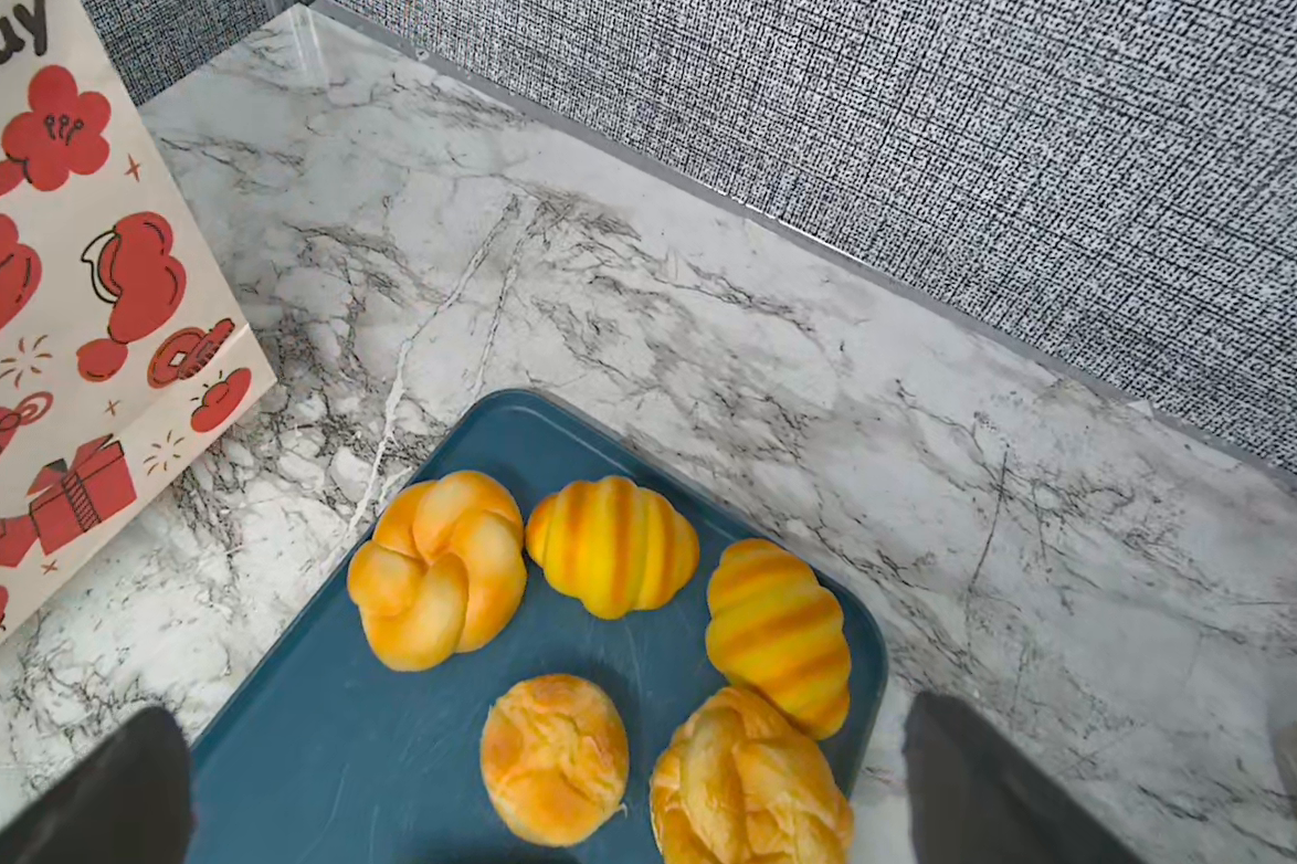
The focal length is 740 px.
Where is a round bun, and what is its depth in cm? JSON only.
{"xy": [552, 756], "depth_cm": 33.1}
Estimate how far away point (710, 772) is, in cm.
31.9
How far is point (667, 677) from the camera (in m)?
0.39
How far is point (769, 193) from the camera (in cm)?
60.5
